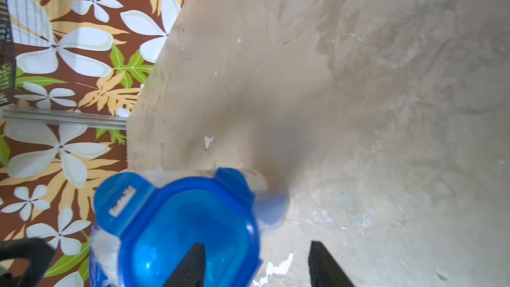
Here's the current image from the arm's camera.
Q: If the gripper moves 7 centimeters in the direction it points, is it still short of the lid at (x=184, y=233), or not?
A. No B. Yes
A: A. No
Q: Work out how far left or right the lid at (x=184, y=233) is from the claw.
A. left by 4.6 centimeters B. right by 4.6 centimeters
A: A. left by 4.6 centimeters
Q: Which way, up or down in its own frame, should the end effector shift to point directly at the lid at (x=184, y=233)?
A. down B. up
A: A. down
